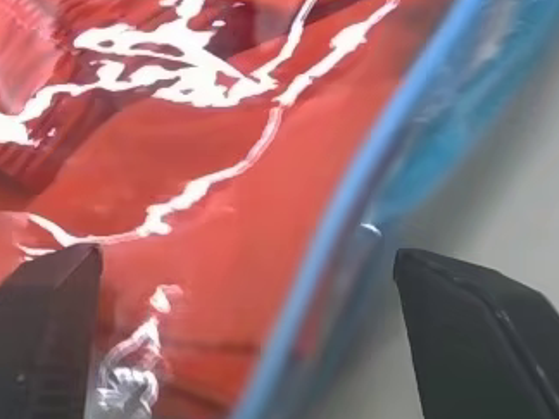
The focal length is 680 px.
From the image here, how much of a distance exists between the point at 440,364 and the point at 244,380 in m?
0.026

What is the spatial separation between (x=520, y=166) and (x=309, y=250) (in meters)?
0.043

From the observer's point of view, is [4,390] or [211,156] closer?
[4,390]

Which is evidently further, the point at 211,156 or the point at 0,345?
the point at 211,156

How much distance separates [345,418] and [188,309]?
0.030 meters

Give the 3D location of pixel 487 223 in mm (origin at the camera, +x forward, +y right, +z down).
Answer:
(113, 33, 2)

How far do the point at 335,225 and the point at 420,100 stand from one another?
2.4cm

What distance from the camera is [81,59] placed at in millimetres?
115

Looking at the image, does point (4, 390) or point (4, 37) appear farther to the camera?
point (4, 37)

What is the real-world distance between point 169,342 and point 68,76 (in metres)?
0.050

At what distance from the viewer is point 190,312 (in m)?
0.097

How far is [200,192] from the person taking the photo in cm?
10.5

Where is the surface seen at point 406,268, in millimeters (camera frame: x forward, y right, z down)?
(92, 17, 8)

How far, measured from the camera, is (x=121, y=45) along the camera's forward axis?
4.55 inches

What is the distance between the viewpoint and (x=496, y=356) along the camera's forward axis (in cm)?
7.3

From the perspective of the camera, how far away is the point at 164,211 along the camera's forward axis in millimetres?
105

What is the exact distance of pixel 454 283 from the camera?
8.2 cm

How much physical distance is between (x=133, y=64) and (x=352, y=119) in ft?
0.128

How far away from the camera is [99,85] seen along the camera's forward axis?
114 mm

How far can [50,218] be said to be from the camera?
111 millimetres

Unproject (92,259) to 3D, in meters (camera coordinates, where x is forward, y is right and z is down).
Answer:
(0.094, -0.026, 0.007)
